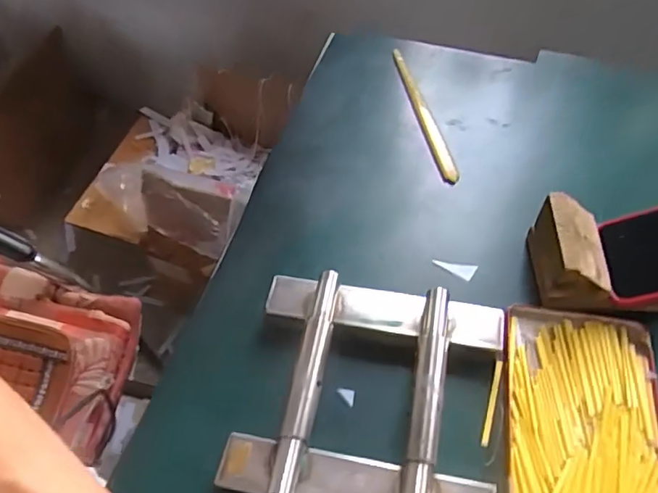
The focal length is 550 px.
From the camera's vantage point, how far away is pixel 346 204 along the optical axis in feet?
1.827

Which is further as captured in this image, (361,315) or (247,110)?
(247,110)

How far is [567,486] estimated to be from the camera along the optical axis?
0.402 metres

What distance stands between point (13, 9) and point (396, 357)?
1.415m

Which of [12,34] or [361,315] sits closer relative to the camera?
[361,315]

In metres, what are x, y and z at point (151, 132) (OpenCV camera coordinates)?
(-0.391, -0.251, 1.215)

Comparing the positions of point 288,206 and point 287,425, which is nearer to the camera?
point 287,425

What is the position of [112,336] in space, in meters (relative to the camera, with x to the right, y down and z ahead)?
(-0.283, 0.117, 0.723)

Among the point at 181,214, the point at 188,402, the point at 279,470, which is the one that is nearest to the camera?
the point at 279,470

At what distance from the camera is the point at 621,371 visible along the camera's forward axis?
1.472 ft

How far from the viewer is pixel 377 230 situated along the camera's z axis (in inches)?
21.00

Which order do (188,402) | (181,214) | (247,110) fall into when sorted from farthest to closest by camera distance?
(247,110) > (181,214) > (188,402)

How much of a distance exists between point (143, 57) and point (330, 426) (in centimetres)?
116.1

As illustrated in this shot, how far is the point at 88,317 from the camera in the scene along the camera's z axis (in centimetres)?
73.0

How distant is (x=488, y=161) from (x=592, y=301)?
196 millimetres

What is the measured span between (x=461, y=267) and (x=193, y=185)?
2.005 ft

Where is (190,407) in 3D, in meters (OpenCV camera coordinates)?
(-0.113, 0.131, 0.451)

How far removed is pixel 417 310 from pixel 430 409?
8.9 cm

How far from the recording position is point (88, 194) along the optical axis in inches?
43.71

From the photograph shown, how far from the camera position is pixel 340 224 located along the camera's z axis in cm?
54.6

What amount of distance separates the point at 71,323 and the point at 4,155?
91.7cm

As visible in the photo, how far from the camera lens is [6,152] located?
4.647 feet

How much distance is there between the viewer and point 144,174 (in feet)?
3.345
